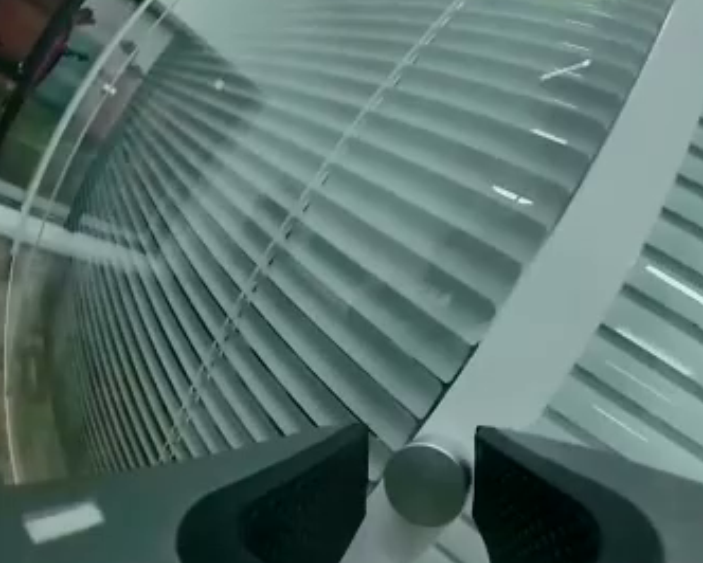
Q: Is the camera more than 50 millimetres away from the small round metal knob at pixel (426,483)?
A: Yes
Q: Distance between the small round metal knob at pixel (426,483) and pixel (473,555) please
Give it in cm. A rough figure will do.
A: About 6 centimetres
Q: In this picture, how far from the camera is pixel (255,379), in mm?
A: About 212 millimetres
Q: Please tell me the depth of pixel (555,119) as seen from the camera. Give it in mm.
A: About 134 millimetres
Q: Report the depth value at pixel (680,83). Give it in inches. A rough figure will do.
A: About 3 inches
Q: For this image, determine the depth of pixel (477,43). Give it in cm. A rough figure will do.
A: About 17 centimetres
